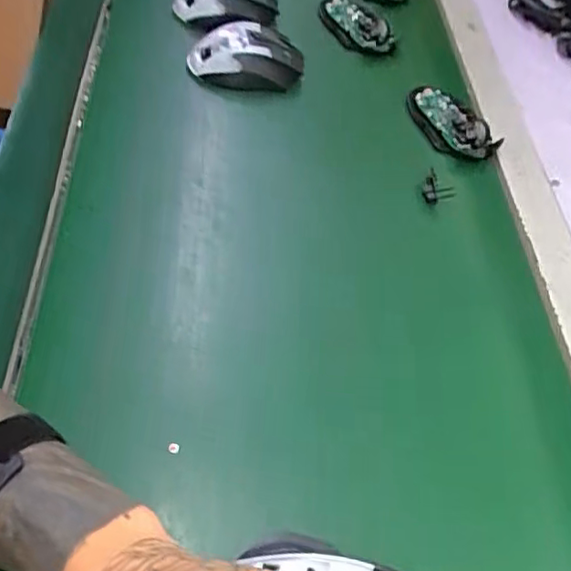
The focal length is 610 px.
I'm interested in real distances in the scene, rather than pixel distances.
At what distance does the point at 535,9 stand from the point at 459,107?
13.24 inches

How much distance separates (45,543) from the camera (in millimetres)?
264

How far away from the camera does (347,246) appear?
80.0 cm

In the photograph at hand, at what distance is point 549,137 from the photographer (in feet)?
2.44

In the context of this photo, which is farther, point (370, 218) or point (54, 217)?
point (370, 218)

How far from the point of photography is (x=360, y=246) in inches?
31.27

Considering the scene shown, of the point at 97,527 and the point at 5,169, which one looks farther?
the point at 5,169

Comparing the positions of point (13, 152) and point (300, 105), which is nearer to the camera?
point (13, 152)

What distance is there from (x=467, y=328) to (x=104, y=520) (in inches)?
26.31

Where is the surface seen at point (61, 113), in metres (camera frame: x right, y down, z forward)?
(-0.187, -0.143, 0.510)

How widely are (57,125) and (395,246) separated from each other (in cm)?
44.1

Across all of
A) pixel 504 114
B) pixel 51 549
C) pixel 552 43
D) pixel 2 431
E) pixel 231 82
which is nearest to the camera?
pixel 51 549

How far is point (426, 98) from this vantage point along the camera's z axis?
64.8 cm

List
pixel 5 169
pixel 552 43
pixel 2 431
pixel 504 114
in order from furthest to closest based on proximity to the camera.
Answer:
1. pixel 552 43
2. pixel 504 114
3. pixel 5 169
4. pixel 2 431

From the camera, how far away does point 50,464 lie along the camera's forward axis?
11.39 inches

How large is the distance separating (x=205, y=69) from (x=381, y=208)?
267mm

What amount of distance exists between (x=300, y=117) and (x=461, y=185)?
187mm

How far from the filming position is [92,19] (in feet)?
1.90

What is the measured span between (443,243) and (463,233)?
37 mm

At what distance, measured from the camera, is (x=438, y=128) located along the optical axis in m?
0.64

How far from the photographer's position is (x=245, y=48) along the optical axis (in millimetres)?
596

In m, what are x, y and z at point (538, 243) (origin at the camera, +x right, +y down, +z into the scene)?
(0.230, -0.038, 0.557)

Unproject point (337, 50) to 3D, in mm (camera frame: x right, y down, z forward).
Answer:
(57, -258, 672)
